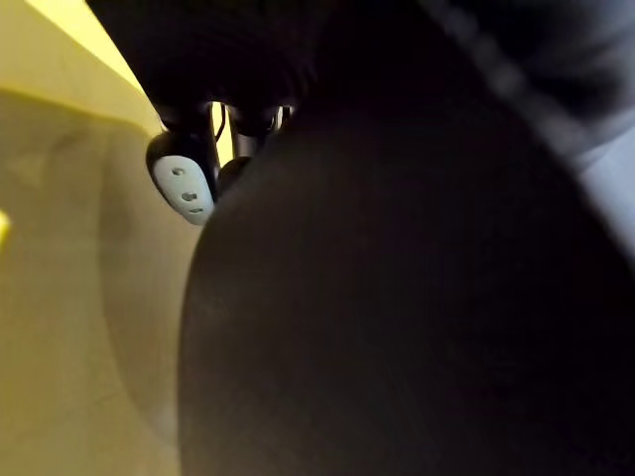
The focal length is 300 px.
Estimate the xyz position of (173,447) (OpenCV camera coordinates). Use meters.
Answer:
(-0.066, 0.087, 0.131)

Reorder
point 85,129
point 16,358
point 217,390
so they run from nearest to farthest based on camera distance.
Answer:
1. point 217,390
2. point 16,358
3. point 85,129

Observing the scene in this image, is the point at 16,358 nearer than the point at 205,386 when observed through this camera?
No

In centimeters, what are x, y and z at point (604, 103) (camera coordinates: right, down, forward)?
(4.9, -2.5, 5.2)

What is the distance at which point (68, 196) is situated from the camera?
0.359 feet

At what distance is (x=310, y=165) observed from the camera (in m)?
0.065

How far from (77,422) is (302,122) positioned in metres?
0.120

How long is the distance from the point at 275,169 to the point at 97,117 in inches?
3.92

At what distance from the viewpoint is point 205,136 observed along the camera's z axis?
99mm

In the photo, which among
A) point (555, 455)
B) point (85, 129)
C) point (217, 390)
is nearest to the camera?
point (555, 455)

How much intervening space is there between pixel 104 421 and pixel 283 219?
0.107m

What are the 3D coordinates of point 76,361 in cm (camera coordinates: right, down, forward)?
(-8.5, 3.9, 10.3)

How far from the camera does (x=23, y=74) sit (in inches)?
3.83

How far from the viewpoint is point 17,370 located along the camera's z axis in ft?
0.288

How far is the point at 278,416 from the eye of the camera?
0.054m

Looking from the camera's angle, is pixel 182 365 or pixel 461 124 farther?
pixel 182 365

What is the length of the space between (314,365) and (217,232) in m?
0.043

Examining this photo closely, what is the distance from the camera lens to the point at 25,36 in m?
0.097

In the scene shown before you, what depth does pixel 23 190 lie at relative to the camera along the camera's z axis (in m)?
0.097

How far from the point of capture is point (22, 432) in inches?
3.38

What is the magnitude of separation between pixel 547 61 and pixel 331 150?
38 mm

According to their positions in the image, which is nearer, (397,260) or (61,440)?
(397,260)

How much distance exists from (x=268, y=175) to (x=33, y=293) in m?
0.088
